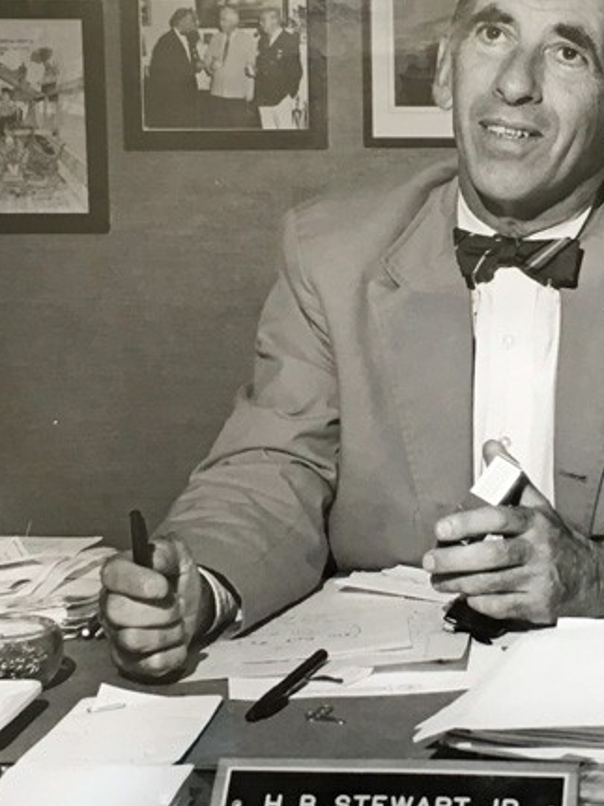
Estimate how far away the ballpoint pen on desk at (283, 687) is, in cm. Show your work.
Edge pixels: (247, 722), (328, 653)
Physical size ≈ 7.3 cm
Apparent size = √((328 - 247)² + (722 - 653)²) = 106 px
Focal length ≈ 1530 px
Distance = focal length · physical size / apparent size = 1530 · 7.3 / 106 = 105.4 cm
